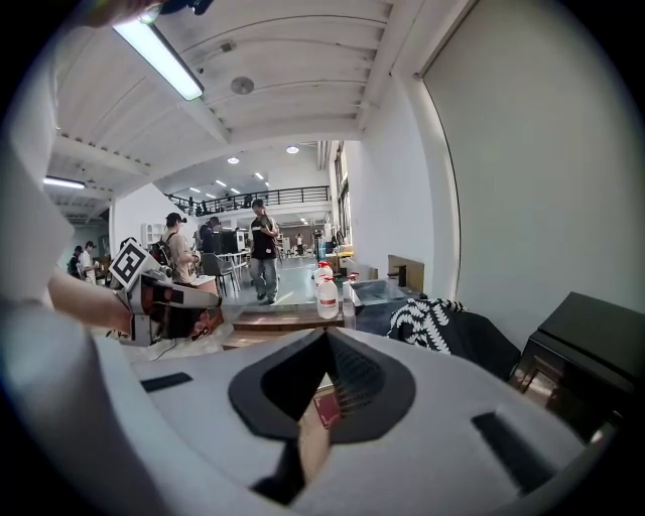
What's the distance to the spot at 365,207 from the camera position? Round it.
Approx. 88 inches.
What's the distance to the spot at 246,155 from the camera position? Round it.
Approx. 200 inches.
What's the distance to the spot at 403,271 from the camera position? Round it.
Approx. 44 inches.
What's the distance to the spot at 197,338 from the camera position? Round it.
Approx. 63 inches.
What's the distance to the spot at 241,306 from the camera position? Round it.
Approx. 85 inches.
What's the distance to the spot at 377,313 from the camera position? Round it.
Approx. 35 inches.
